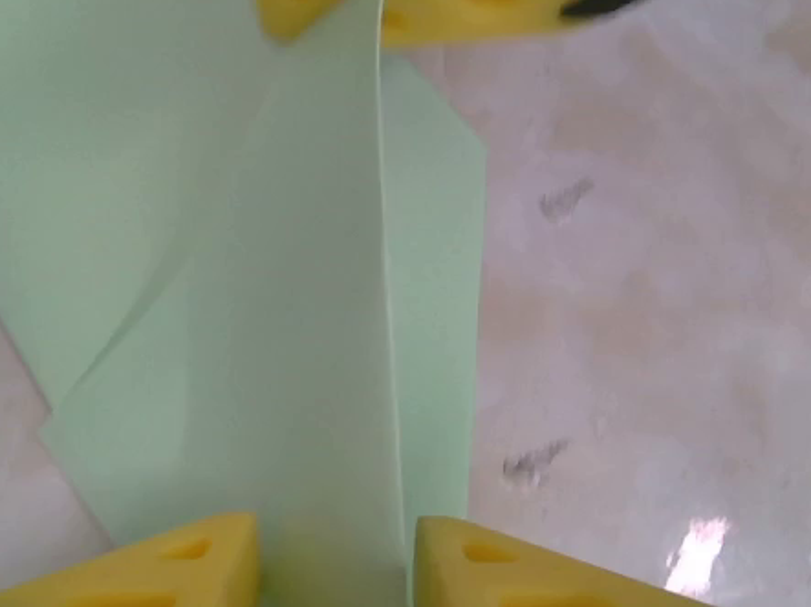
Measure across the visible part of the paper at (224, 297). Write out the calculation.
Actual size ≈ 9.1 cm
Edge pixels: (44, 391), (483, 163)
Size in the image = √((483 − 44)² + (391 − 163)²) = 495 px
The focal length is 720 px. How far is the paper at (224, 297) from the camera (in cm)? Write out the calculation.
Distance from the camera = focal length × actual size / size in the image = 720 × 9.1 / 495 = 13.2 cm
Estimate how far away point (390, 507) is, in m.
0.10
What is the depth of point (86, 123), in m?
0.13
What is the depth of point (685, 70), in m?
0.16
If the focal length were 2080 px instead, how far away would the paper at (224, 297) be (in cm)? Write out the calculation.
Distance from the camera = focal length × actual size / size in the image = 2080 × 9.1 / 495 = 38.2 cm
